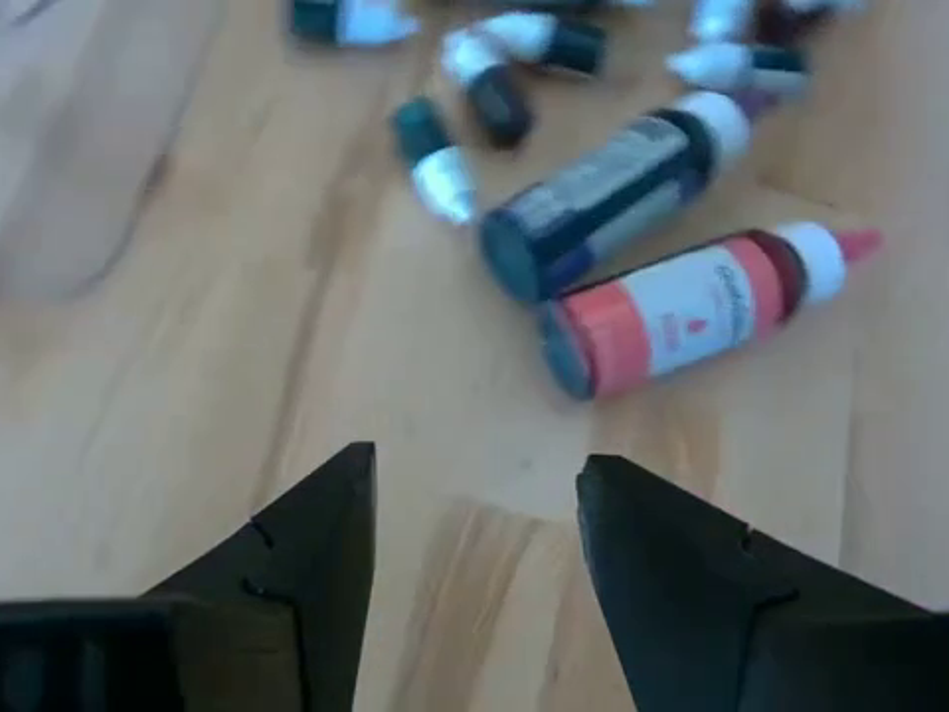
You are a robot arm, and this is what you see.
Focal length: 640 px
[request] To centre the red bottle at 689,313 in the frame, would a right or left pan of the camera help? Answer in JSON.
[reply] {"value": "right"}
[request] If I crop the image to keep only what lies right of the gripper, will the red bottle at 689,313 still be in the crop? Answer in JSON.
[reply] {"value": "yes"}
